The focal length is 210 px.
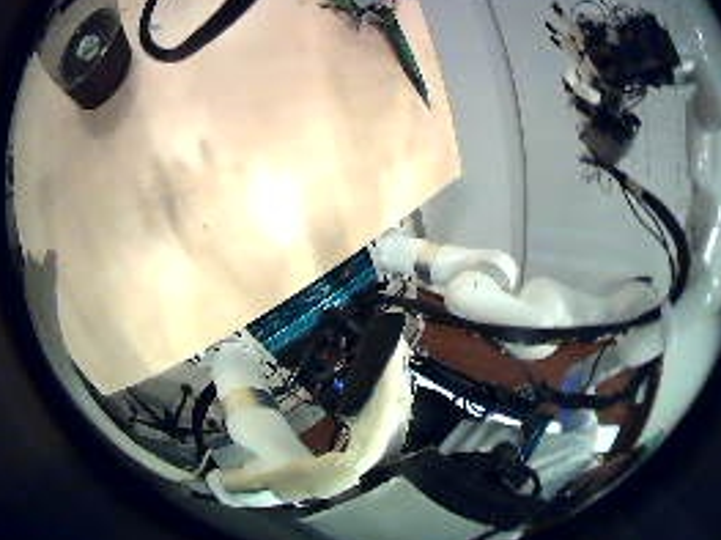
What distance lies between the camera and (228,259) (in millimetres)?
300

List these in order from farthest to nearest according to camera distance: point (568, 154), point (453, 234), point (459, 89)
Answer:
point (453, 234) → point (459, 89) → point (568, 154)

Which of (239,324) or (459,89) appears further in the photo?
(459,89)

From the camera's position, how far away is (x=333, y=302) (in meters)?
0.515

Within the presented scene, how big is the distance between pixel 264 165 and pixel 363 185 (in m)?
0.200

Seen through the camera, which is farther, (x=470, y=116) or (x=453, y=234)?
(x=453, y=234)

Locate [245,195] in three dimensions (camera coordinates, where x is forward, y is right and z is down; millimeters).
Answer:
(279, -176, -97)

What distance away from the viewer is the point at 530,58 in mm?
370

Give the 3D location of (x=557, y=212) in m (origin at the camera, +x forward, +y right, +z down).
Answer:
(0.778, 1.025, -0.196)

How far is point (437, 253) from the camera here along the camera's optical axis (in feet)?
1.423

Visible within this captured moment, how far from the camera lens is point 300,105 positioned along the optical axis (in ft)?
0.867

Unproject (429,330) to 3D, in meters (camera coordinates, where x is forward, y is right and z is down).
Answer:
(1.741, 0.546, 0.527)

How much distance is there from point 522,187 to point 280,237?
1157mm

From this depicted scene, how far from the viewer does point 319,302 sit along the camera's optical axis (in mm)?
493

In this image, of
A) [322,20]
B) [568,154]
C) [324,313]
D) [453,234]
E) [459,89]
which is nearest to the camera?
[322,20]

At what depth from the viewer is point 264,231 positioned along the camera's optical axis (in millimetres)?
318

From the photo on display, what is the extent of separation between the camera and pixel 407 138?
42.8 centimetres

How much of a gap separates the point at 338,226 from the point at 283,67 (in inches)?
12.07

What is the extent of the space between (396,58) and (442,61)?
713 mm

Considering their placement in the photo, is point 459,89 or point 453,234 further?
point 453,234

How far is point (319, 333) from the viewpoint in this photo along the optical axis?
529 mm

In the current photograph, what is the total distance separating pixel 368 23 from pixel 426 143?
0.357m

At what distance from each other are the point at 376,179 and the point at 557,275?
134.5cm
